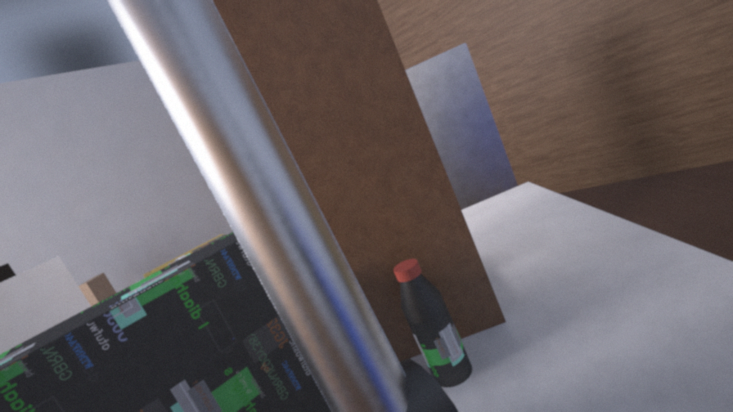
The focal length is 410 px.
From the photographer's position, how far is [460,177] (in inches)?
69.99

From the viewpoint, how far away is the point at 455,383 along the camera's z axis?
0.479 meters

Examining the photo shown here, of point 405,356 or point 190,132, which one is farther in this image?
point 405,356

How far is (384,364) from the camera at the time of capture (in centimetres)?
22.1

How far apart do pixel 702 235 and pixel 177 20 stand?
224.1 centimetres

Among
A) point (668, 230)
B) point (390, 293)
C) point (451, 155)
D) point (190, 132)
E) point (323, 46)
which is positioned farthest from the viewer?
point (668, 230)

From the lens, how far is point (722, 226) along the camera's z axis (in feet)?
5.821

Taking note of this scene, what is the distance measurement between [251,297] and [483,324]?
1.234 ft

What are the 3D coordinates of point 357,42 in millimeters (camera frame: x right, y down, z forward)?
(-10, -192, 475)

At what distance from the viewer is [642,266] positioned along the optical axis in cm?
54.2

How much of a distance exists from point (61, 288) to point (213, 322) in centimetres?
108.8

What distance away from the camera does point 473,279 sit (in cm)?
53.9

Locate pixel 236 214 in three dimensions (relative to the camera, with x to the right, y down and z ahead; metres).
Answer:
(-0.066, 0.004, 0.206)

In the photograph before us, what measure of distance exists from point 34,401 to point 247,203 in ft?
0.527

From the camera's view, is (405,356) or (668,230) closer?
(405,356)

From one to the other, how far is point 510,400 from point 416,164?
0.283 metres

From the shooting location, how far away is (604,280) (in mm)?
547

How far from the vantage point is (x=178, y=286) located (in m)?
0.258

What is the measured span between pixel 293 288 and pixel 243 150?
0.074 m

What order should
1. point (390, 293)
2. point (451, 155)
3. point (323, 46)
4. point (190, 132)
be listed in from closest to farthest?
point (190, 132) < point (323, 46) < point (390, 293) < point (451, 155)

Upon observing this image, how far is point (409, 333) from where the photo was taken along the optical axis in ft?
1.833

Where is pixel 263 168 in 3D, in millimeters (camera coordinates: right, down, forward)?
(-52, -19, 203)

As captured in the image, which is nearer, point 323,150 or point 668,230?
point 323,150
